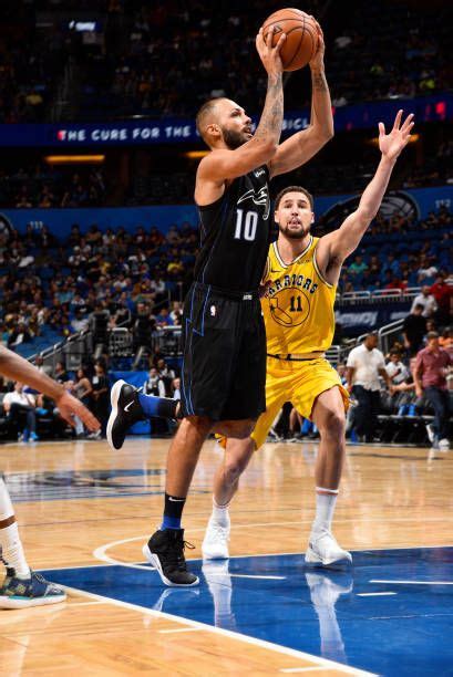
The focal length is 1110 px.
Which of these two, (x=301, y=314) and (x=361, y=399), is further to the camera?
(x=361, y=399)

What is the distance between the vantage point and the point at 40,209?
33.1m

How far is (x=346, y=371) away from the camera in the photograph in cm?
1845

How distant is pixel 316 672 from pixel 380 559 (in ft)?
8.38

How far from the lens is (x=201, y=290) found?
5367 millimetres

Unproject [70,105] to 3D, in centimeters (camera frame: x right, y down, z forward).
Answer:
(-487, -726, 3456)

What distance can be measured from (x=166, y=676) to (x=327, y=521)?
2614 millimetres

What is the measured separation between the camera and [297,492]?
9867 mm

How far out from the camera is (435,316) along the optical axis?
67.8 ft

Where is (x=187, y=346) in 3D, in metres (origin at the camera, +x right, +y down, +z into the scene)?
(-0.19, 0.04, 5.37)

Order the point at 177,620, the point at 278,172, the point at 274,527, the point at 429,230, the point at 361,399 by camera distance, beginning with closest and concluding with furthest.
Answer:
1. the point at 177,620
2. the point at 278,172
3. the point at 274,527
4. the point at 361,399
5. the point at 429,230

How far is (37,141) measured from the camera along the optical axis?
33250 millimetres

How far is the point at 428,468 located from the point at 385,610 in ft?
27.4

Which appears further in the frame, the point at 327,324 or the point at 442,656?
the point at 327,324

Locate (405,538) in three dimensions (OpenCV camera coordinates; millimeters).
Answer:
(1097, 1222, 6781)

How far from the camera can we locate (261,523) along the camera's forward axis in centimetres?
757

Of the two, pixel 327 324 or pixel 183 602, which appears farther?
pixel 327 324

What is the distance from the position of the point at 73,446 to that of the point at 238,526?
11700mm

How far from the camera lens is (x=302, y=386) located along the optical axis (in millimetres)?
6246

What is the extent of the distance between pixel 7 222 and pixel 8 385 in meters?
12.2

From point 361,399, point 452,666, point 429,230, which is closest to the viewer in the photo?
point 452,666

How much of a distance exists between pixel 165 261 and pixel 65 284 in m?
2.74

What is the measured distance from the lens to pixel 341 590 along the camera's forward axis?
5012mm
